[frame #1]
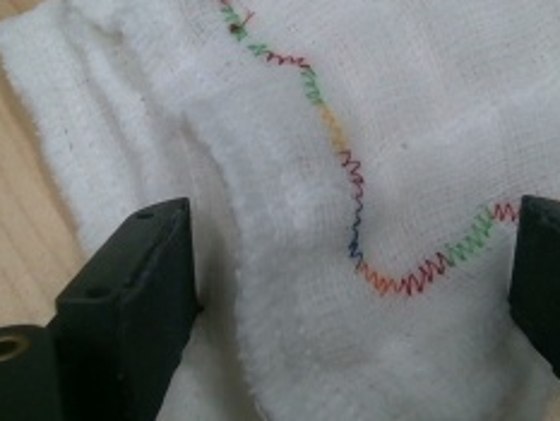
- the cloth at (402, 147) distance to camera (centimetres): 11.1
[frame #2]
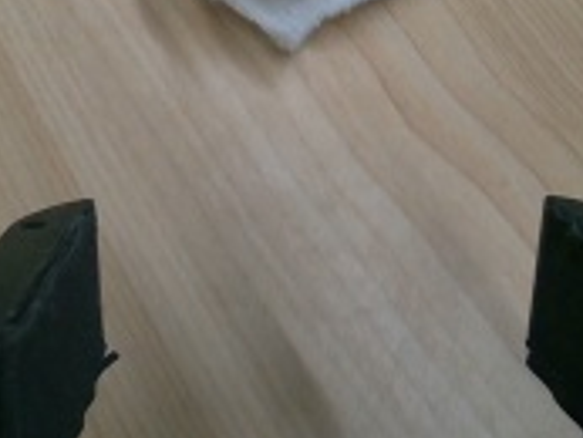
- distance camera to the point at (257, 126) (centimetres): 15.2
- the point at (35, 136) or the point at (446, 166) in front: point at (35, 136)
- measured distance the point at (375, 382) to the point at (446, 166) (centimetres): 5.0
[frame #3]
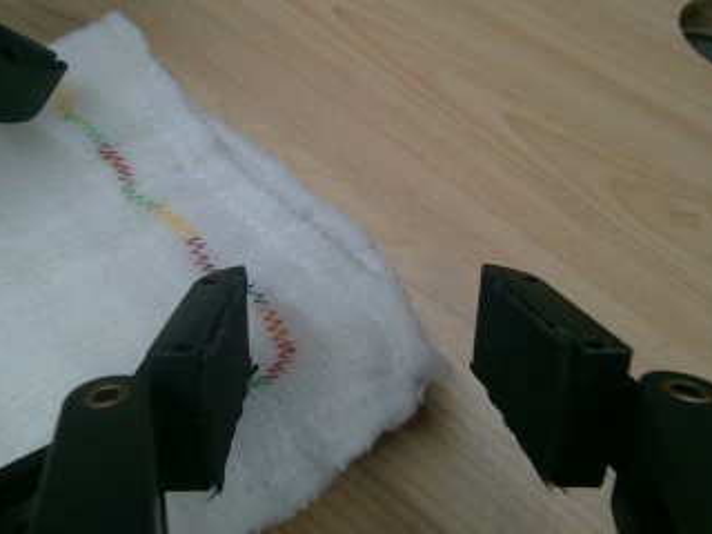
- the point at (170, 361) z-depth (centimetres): 6.2
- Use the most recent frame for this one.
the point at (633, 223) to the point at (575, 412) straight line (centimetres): 10.4
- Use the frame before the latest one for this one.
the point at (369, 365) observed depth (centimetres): 14.2
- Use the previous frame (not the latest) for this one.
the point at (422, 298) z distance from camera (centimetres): 15.0
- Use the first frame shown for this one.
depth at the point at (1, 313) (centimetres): 11.4
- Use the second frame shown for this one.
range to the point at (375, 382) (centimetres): 14.2
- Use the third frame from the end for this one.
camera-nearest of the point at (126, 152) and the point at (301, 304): point at (301, 304)
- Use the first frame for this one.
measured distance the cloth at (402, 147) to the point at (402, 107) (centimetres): 1.0
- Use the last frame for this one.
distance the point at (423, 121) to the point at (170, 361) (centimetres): 12.5
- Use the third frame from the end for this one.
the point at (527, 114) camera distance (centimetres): 11.2
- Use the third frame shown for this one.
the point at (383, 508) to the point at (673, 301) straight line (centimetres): 9.9
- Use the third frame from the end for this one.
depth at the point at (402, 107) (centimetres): 11.3
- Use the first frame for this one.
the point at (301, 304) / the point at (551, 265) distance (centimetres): 4.2
